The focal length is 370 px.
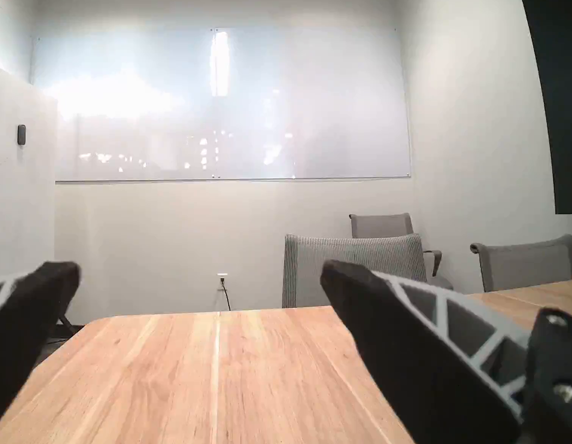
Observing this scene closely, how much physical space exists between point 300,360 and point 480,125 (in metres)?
1.99

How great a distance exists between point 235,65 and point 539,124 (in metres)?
1.98

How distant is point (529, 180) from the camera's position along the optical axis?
183.8 centimetres

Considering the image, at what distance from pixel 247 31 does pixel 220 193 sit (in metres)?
1.30

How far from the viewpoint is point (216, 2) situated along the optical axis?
268.2 cm

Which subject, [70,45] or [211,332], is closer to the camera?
[211,332]

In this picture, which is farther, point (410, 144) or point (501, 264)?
point (410, 144)

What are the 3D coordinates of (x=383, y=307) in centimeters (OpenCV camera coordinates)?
(2.3, 2.0, 9.2)

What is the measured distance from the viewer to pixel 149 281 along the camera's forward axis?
2635 mm

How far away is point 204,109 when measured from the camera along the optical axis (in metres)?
2.68

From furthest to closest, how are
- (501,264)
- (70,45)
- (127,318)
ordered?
(70,45) > (501,264) > (127,318)

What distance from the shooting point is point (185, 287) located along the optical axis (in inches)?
105.19

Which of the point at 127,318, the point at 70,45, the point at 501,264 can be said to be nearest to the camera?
the point at 127,318

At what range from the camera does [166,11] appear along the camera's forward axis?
8.610 ft

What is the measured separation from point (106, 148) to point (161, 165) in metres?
0.46

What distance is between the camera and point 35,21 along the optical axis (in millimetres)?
2438

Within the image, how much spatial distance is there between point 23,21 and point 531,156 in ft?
11.28

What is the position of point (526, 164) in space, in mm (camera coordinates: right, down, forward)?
(1191, -260, 1854)

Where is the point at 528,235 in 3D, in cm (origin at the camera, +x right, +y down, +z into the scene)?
(119.3, 7.9, 187.8)

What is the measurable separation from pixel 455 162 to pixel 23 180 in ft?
8.78

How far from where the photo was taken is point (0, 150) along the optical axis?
1.69 metres

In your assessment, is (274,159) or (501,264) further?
(274,159)

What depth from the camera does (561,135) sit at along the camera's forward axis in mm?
1432
